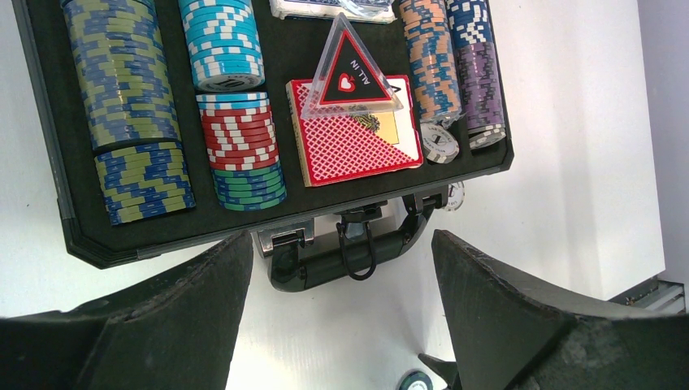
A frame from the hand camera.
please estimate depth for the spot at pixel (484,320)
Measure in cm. Approximately 9.5 centimetres.
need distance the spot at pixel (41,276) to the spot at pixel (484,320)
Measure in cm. It's about 23.0 centimetres.
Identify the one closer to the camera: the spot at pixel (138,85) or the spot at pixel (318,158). It's the spot at pixel (138,85).
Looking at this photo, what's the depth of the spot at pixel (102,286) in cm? The spot at pixel (102,286) sits about 20.6 centimetres away.
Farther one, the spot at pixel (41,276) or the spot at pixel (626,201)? The spot at pixel (626,201) is further.
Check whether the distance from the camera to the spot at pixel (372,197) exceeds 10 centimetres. Yep.
